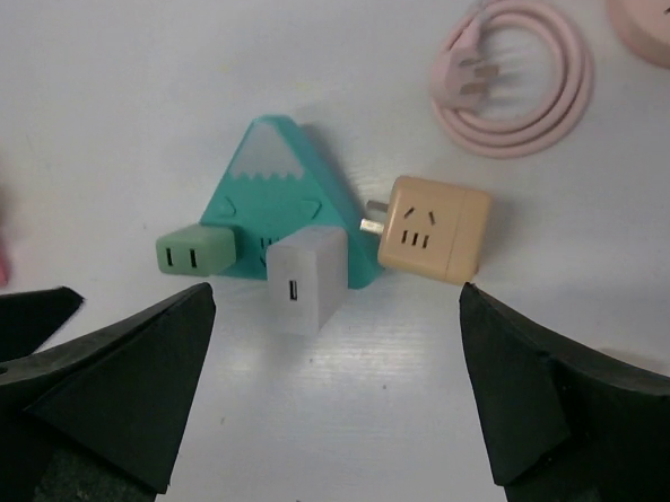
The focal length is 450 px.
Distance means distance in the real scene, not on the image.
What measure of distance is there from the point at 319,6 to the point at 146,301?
285 mm

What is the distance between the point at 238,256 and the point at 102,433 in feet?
0.79

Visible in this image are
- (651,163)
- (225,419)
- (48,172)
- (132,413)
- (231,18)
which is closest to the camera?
(132,413)

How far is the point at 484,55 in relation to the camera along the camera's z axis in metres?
0.29

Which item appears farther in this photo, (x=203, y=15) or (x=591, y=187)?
(x=203, y=15)

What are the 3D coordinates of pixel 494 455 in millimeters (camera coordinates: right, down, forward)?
(41, 53, 113)

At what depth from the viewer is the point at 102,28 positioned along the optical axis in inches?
15.68

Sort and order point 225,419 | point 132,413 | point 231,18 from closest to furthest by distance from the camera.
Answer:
point 132,413 → point 231,18 → point 225,419

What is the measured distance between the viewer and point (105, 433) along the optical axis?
89 mm

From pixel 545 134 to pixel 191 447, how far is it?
1.231 ft

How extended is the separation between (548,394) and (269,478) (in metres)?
0.34

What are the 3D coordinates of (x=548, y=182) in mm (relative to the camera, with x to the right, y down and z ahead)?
(139, -45, 283)

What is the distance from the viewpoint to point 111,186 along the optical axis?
404 mm

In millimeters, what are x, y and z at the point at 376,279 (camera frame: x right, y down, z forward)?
(31, 21, 326)

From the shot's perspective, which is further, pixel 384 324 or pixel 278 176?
pixel 384 324

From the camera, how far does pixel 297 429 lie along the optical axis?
0.36 m

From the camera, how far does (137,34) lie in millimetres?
385

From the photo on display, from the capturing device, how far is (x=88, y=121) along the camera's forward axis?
1.343ft

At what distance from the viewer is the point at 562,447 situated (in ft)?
0.25

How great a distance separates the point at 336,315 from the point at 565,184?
0.602 ft

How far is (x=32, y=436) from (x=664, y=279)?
316 mm

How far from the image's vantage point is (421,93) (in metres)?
0.31

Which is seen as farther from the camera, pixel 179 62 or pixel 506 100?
pixel 179 62
